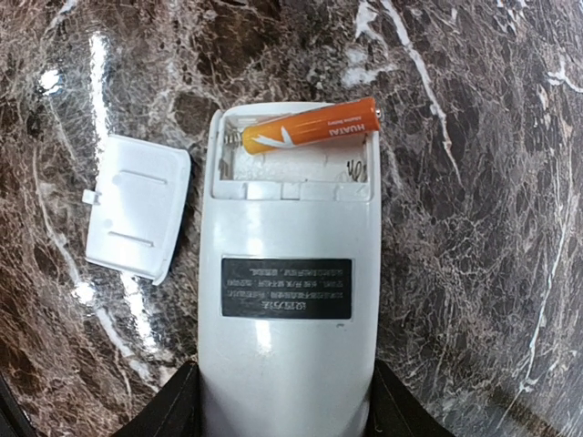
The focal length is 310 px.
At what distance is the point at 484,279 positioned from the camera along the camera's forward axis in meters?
0.143

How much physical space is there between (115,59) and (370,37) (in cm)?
10.4

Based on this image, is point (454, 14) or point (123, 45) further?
point (454, 14)

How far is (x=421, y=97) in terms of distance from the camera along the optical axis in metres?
0.122

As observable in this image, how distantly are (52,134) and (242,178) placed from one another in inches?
3.14

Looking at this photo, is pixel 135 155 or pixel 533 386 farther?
pixel 533 386

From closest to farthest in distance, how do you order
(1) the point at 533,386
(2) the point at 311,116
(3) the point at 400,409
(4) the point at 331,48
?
(3) the point at 400,409, (2) the point at 311,116, (4) the point at 331,48, (1) the point at 533,386

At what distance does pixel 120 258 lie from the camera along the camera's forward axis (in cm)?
10.5

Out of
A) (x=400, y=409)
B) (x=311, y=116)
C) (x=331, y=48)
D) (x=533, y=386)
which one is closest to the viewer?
(x=400, y=409)

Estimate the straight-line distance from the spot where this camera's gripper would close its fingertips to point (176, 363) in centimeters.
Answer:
5.2

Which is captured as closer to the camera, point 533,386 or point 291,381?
point 291,381

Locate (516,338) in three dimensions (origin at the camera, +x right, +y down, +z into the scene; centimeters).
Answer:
(15.7, 8.0, 15.9)

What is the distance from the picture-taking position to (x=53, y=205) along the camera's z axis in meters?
0.099

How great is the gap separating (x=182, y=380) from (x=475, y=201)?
14.7 centimetres

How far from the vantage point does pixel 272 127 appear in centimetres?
9.3

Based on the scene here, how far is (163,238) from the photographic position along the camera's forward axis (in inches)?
4.20

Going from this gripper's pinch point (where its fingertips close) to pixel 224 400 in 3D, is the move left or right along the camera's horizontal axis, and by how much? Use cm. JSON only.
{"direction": "left", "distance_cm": 1.8}

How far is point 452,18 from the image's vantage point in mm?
120

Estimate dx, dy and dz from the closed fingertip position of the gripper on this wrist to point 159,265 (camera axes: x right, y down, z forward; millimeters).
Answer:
(-45, -35, 14)

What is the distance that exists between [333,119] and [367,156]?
1.6 cm

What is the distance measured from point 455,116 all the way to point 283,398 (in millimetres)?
136

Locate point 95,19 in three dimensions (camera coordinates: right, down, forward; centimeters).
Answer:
(-7.5, -8.0, 9.2)

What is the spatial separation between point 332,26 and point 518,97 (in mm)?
117

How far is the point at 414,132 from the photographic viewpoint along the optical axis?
4.85 inches

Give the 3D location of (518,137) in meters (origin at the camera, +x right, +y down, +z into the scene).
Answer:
(0.132, -0.046, 0.136)

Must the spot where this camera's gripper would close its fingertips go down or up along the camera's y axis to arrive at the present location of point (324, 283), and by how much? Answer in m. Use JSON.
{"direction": "up", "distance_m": 0.034}

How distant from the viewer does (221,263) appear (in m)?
0.089
